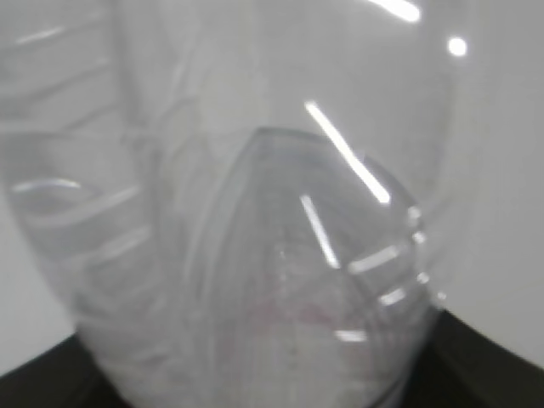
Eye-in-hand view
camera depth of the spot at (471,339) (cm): 7.7
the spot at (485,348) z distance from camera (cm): 7.4
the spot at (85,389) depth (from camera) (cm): 6.3
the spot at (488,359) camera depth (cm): 7.1
